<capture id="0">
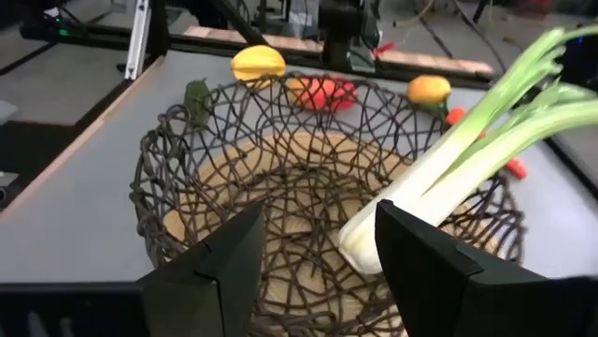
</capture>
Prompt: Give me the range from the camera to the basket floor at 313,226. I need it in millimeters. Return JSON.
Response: {"value_mm": 324}

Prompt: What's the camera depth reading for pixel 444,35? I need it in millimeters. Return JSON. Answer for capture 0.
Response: {"value_mm": 3453}

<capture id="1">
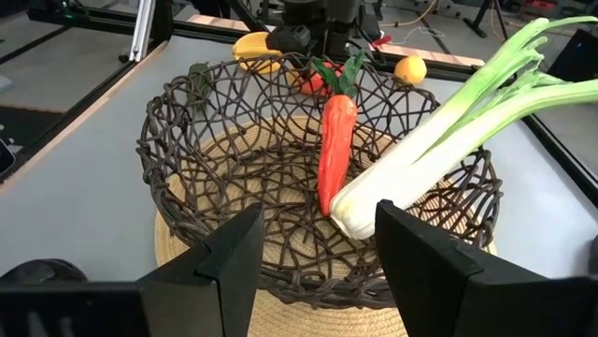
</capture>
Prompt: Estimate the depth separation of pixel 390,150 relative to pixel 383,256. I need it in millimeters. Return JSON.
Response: {"value_mm": 198}

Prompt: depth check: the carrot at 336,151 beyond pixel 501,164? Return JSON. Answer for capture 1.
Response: {"value": false}

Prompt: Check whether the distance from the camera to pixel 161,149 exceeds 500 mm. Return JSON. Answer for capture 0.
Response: {"value": false}

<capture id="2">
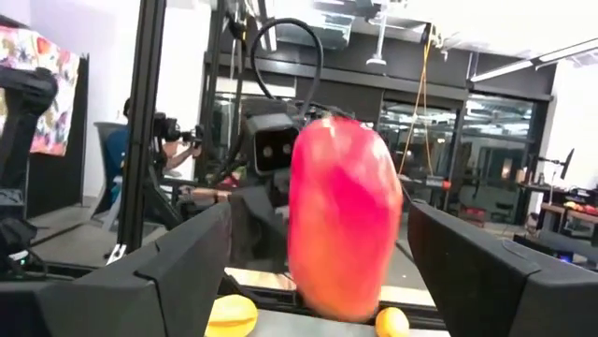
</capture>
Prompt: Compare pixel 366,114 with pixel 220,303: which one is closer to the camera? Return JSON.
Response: {"value": "pixel 220,303"}

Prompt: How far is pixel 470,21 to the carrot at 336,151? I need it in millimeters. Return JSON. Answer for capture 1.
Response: {"value_mm": 4618}

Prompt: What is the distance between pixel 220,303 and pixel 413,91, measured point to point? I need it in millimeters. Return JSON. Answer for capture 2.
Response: {"value_mm": 4548}

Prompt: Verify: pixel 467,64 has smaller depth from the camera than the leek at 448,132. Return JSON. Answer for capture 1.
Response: {"value": false}

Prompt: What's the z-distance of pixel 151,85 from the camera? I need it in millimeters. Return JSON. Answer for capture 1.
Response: {"value_mm": 490}

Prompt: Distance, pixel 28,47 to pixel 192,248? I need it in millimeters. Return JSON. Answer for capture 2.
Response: {"value_mm": 4085}

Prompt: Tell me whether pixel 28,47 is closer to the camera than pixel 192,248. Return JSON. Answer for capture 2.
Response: {"value": false}

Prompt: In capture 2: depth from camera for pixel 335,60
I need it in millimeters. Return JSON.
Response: {"value_mm": 4309}

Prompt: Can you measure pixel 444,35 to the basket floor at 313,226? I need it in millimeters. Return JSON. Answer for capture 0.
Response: {"value_mm": 3875}

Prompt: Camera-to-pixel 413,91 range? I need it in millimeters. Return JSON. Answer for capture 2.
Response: {"value_mm": 4448}

